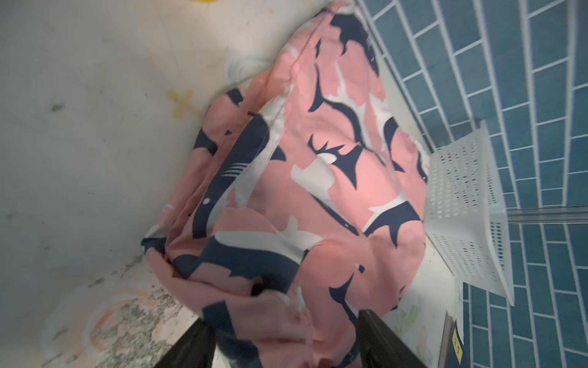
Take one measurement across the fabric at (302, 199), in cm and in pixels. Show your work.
Physical span: about 27.6 cm
Edge pixels: (217, 97), (394, 308)
Span in the image = sqrt((394 - 217)^2 + (308 - 97)^2) = 275 px
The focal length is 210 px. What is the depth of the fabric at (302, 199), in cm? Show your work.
Distance = focal length * physical span / span in the image = 210 * 27.6 / 275 = 21.1 cm
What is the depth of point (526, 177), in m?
0.531
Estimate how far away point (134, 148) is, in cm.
12.6
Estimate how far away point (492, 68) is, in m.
0.355
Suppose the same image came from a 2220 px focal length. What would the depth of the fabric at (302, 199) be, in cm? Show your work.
Distance = focal length * physical span / span in the image = 2220 * 27.6 / 275 = 222.8 cm
